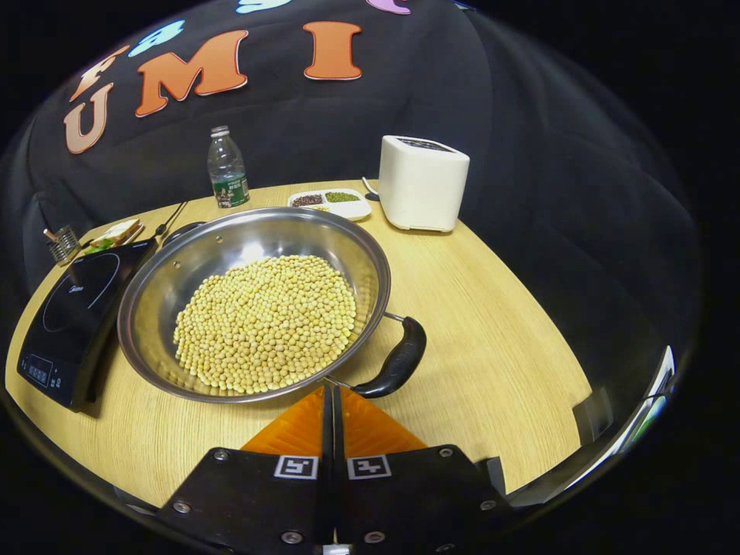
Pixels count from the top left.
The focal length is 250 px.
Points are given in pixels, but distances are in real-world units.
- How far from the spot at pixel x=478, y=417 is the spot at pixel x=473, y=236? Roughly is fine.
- 343 mm
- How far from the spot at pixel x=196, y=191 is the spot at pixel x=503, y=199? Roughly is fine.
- 985 mm
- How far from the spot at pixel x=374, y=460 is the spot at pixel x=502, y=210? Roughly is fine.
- 888 mm
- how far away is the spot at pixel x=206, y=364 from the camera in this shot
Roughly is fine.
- 168 mm
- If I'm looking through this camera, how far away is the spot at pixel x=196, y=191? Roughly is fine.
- 551 mm
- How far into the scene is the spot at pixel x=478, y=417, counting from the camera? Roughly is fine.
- 164 mm
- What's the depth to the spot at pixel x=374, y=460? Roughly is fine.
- 61 mm
